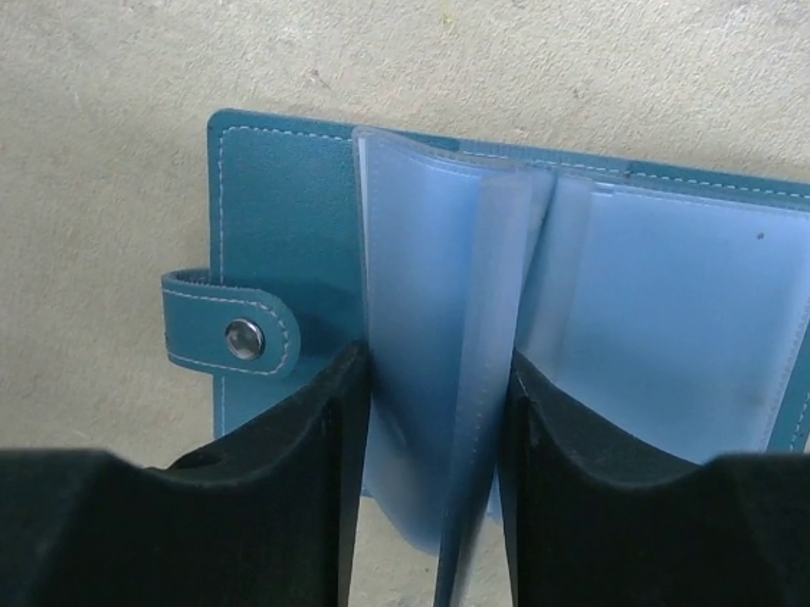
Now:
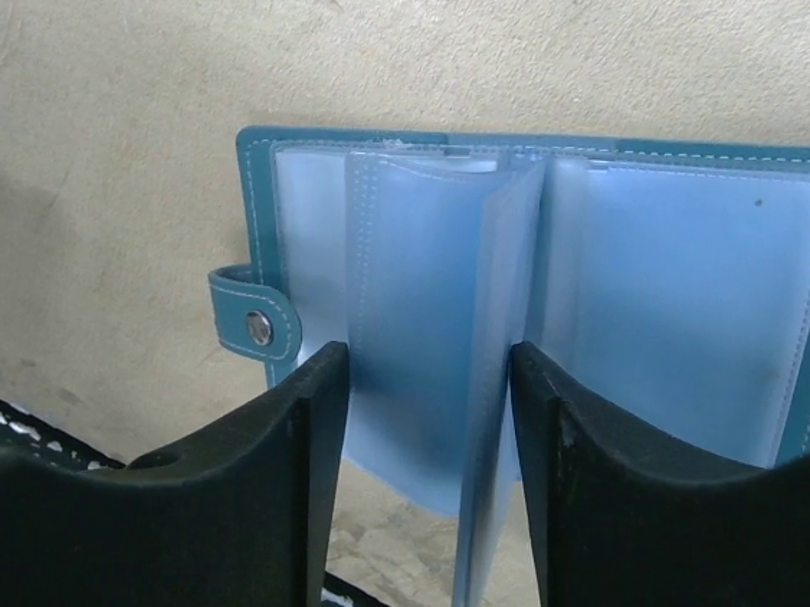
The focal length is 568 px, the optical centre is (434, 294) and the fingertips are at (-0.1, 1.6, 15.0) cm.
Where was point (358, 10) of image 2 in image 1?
[354, 97]
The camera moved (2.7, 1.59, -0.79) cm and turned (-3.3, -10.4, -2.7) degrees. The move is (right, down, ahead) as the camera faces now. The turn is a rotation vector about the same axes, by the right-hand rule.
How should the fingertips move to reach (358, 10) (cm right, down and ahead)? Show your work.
Match in image 1: (354, 97)
Lens distortion: small
With the camera's turn undone = (354, 97) rotated by (3.3, 10.4, 2.7) degrees = (467, 60)
Shift in x = 467 - 358 = 109 px
Pixels from centre = 467 - 434 = 33 px
Depth = (focal length · move right - pixels from centre · move ahead) / shift = (568 · 2.7 - 33 · (-0.79)) / 109 = (1533.6 - (-26.07)) / 109 = 1559.67 / 109 = 14.3 cm
Right of the camera = (x - centre x) · depth / focal length = (358 - 434) · 14.3 / 568 = -1.9 cm
Down from the camera = (y - centre y) · depth / focal length = (10 - 294) · 14.3 / 568 = -7.2 cm
From the fingertips = (right, down, depth) - fingertips = (-1.9, -7.2, 14.3) - (-0.1, 1.6, 15.0) = (-1.8, -8.8, -0.7) cm
Is that point where the fingertips would close? no
